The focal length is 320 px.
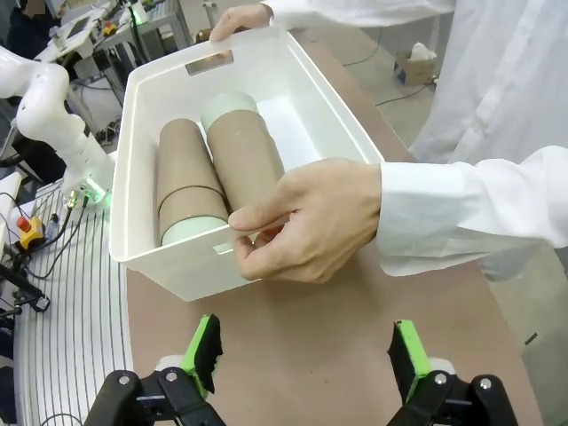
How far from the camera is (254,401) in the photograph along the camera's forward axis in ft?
1.331

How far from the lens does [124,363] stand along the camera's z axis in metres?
0.586

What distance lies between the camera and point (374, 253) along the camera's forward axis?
0.505m

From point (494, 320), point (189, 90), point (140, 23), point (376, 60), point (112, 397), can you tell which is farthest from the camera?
point (376, 60)

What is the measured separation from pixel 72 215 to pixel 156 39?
7.579ft

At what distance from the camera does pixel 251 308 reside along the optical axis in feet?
1.586

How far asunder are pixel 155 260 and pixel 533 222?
34.7 cm

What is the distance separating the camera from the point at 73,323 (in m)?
0.643

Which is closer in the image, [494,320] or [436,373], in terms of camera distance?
[436,373]

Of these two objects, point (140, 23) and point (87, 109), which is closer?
point (140, 23)

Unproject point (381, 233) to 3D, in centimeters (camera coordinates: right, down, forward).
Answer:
(7.5, 0.7, 23.9)

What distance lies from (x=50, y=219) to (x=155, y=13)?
189.0 cm

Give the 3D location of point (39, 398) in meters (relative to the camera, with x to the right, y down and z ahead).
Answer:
(-0.621, 0.442, 0.538)

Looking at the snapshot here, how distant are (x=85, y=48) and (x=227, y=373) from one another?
2.510m

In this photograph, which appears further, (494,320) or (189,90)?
(189,90)

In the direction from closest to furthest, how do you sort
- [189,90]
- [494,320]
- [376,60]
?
1. [494,320]
2. [189,90]
3. [376,60]

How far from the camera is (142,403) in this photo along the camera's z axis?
81 mm

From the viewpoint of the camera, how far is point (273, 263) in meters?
0.231

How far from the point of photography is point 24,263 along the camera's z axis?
750mm

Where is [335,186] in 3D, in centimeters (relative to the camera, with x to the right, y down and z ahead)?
(3.6, -2.7, 22.4)

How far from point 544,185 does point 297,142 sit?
1.126ft

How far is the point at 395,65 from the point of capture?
2.173 metres

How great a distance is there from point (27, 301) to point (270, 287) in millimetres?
616
